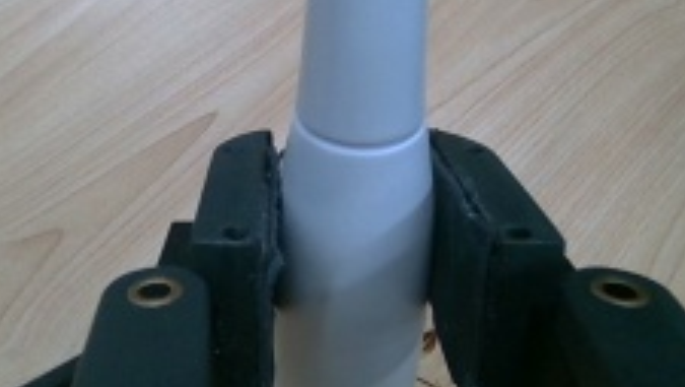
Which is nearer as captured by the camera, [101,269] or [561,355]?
[561,355]

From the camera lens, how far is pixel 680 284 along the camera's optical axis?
0.24 meters

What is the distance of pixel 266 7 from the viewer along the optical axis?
281 millimetres

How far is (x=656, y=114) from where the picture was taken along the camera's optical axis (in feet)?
0.93

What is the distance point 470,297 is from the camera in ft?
0.28

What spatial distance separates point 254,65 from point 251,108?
0.02 metres

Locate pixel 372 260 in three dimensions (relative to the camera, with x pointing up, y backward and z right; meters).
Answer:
(-0.009, -0.093, 0.004)

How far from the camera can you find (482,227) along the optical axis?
0.08m

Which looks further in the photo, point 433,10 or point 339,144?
point 433,10

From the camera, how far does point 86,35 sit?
0.26 metres

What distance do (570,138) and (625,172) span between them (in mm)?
24

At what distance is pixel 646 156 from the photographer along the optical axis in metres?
0.27

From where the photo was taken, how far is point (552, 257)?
0.08 m

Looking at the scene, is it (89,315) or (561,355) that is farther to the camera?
(89,315)

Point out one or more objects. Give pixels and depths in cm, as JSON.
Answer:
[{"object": "white stick", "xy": [360, 89], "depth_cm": 8.5}]

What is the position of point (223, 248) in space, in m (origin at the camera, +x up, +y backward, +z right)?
(-0.006, -0.075, -0.014)

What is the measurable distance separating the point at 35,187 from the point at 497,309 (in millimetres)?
193

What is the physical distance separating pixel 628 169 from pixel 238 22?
0.17 m
